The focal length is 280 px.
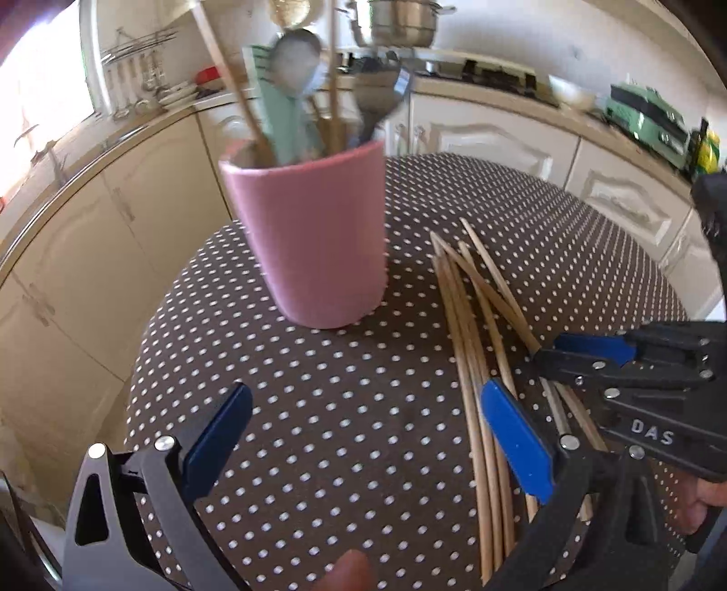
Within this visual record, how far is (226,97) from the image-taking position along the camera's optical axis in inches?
26.03

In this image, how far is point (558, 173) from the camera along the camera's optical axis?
498 mm

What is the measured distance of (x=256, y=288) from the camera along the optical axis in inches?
8.04

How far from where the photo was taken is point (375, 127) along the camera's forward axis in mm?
126

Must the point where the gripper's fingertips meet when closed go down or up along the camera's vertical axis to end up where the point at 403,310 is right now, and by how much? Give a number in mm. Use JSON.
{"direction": "up", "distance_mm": 30}

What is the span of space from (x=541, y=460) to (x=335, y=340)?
13.6cm

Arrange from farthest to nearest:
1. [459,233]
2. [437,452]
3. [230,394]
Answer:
[459,233]
[437,452]
[230,394]

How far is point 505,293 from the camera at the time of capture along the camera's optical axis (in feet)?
0.62

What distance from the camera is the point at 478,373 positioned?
15.2 centimetres

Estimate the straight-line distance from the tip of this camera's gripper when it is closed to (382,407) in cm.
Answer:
2.9

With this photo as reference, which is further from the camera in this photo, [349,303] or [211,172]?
[211,172]

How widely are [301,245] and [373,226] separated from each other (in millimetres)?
38

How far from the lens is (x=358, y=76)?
0.12 meters

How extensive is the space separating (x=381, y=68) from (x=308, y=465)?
0.698 feet

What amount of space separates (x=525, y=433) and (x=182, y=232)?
1.21 meters

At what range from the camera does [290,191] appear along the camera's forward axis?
10.2 centimetres

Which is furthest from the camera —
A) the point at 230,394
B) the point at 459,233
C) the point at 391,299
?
the point at 459,233

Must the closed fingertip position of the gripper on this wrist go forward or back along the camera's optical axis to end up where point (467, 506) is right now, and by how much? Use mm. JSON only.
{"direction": "back", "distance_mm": 22}

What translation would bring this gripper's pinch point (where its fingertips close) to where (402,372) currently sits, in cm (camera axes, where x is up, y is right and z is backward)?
(-0.5, 2.2, -2.9)

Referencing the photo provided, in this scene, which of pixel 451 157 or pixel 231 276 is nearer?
pixel 231 276

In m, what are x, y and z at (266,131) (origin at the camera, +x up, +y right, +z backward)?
(0.100, -0.058, -0.133)

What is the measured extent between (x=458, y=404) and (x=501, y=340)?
0.171 feet

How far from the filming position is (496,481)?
113 millimetres

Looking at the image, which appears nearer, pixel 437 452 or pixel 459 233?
pixel 437 452

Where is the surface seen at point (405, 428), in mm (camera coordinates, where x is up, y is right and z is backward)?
(-67, 21, -138)

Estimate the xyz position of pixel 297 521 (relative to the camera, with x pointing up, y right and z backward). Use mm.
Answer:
(-110, -35, -107)

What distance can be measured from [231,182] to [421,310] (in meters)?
0.14
